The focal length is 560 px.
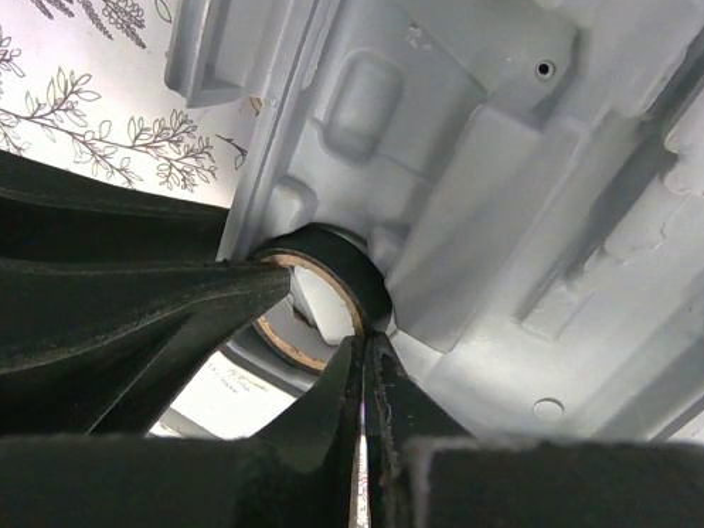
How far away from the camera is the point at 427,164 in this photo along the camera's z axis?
0.385 feet

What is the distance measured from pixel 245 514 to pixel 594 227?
0.100 metres

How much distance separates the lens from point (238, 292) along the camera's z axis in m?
0.123

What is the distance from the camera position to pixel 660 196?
3.88 inches

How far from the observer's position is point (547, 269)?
0.120 metres

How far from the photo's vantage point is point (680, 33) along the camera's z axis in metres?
0.086

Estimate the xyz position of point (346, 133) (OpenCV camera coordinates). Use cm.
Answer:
(-0.1, -2.8, 12.0)

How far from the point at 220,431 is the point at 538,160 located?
16.7cm

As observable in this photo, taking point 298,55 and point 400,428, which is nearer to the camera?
point 400,428

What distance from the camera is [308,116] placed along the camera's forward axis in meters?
0.119

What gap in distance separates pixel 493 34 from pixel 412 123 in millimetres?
23

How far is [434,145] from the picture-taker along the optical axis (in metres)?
0.115

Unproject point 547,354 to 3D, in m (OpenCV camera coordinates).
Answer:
(0.048, 0.022, 0.134)

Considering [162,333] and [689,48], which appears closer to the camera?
[689,48]

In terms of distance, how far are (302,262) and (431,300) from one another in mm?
31

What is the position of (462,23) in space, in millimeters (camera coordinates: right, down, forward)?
(21, -45, 102)

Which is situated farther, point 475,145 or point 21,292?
point 475,145

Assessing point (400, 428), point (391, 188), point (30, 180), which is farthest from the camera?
point (391, 188)

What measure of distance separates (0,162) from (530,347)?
11.8cm

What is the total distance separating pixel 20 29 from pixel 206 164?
0.060 metres

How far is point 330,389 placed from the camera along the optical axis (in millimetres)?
99

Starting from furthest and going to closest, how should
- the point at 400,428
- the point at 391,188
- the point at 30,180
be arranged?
the point at 391,188, the point at 30,180, the point at 400,428

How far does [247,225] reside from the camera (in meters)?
0.133
